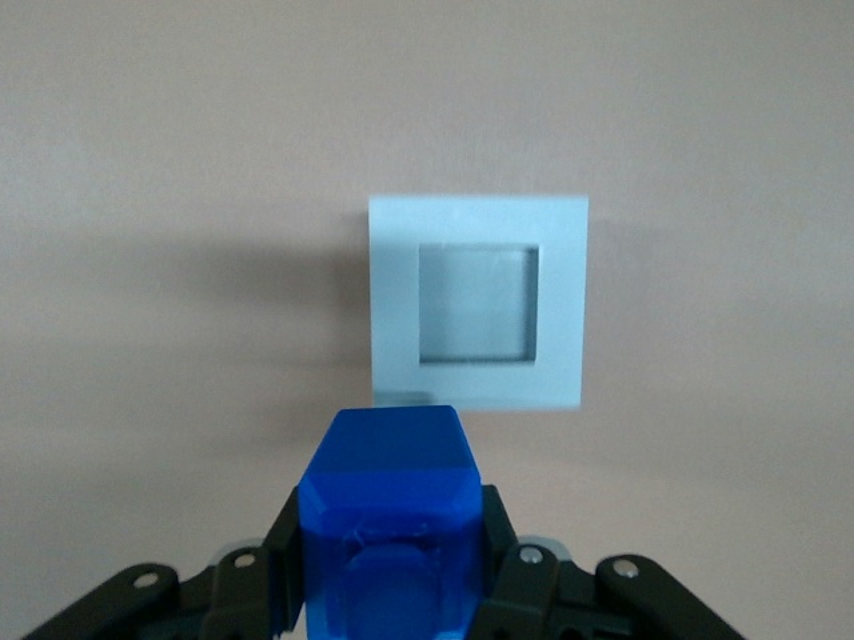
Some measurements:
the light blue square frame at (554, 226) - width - 9.0 cm.
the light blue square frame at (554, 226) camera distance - 21.1 cm.
